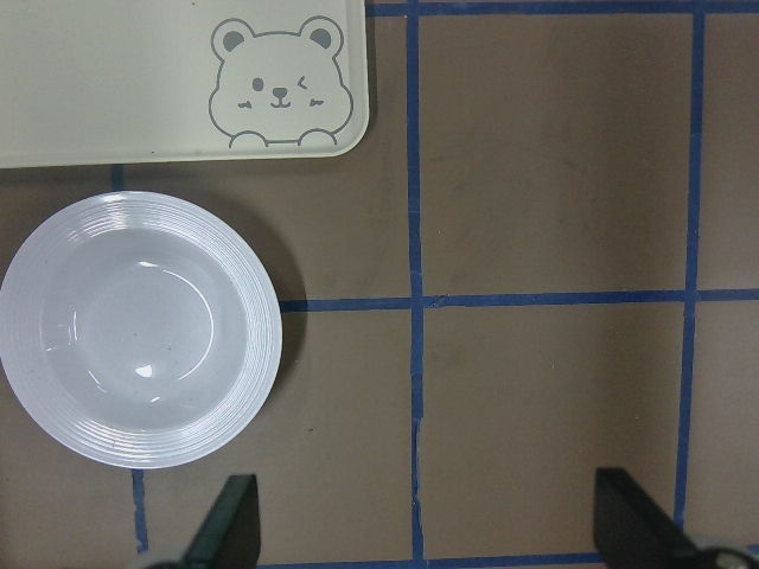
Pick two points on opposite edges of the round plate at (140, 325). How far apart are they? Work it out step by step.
True size ≈ 22.2 cm
Opposite edges: (140, 192), (140, 467)
Size in the image = 467 - 192 = 275 px
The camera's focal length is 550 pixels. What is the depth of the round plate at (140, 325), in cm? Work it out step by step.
Depth = focal length · true size / size in the image = 550 · 22.2 / 275 = 44.4 cm
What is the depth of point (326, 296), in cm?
46.4
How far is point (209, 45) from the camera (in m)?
0.436
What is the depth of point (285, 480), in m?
0.481
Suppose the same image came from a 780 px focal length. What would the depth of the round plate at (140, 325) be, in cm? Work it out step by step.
Depth = focal length · true size / size in the image = 780 · 22.2 / 275 = 63.0 cm
